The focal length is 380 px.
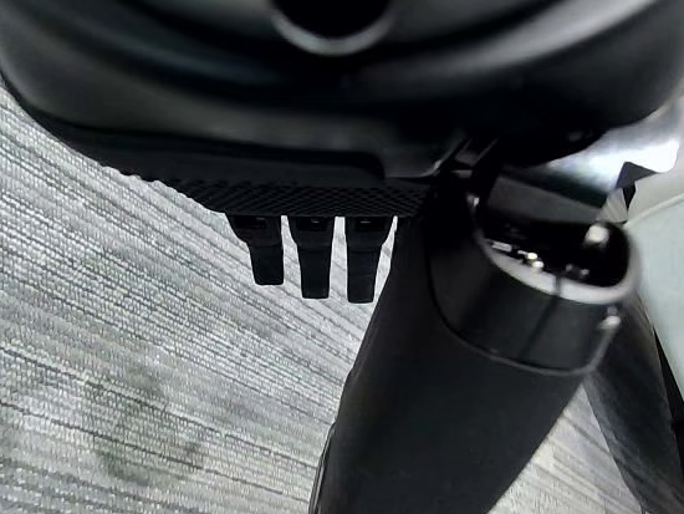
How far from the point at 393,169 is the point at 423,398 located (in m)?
0.044

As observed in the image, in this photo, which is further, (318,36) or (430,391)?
(430,391)

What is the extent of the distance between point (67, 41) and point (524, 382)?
0.083 m

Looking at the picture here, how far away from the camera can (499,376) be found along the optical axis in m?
0.065

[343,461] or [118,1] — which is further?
[343,461]

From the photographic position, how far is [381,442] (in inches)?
3.16

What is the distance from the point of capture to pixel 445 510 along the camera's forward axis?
84mm

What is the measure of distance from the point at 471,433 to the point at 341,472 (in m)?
0.039

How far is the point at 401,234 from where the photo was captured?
0.079 meters

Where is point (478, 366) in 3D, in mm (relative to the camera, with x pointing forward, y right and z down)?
(65, 24, 19)

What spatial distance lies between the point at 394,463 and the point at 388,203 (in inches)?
2.23

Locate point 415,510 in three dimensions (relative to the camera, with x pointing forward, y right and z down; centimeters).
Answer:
(8.5, 1.7, 6.0)

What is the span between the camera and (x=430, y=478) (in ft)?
0.261

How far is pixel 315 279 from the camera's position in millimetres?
173

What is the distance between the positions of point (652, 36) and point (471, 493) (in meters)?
0.086

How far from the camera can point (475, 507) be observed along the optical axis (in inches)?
3.21

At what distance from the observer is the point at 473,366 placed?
0.214ft

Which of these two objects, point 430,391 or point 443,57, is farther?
point 430,391

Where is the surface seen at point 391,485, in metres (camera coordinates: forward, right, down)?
(0.084, 0.011, 0.053)

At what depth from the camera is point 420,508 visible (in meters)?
0.085
